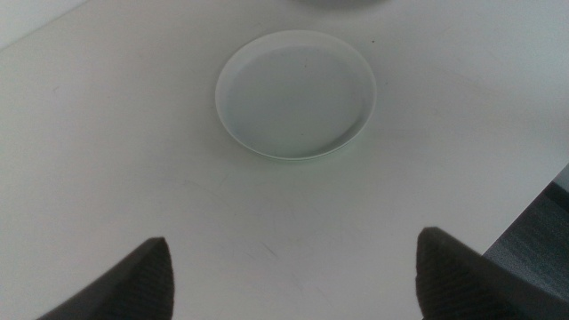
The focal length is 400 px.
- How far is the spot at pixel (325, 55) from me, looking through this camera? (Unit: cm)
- about 53.4 cm
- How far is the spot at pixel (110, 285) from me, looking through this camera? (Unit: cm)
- about 8.8 cm
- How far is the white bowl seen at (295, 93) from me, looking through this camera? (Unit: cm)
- about 49.9 cm
